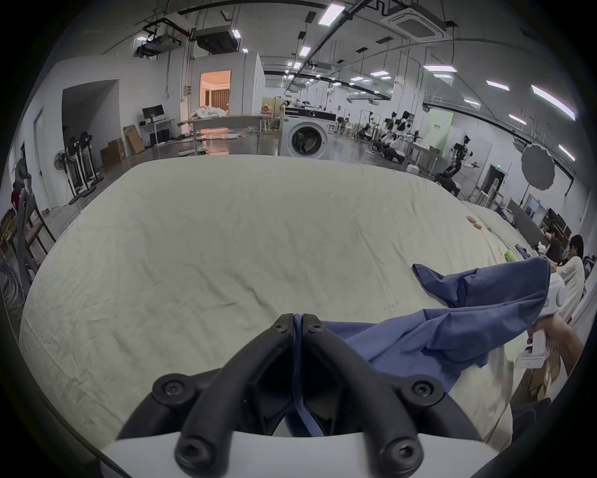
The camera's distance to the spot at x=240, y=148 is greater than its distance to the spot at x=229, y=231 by 116.3in.
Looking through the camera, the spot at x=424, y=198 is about 25.7in away.
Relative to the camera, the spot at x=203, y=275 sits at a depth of 9.7in.
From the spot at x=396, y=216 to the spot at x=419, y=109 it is 303.0in.
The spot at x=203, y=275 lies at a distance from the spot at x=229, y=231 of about 4.4in.
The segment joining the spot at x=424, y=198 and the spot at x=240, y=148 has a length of 143.2in.
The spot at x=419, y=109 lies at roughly 175.9in from the camera.
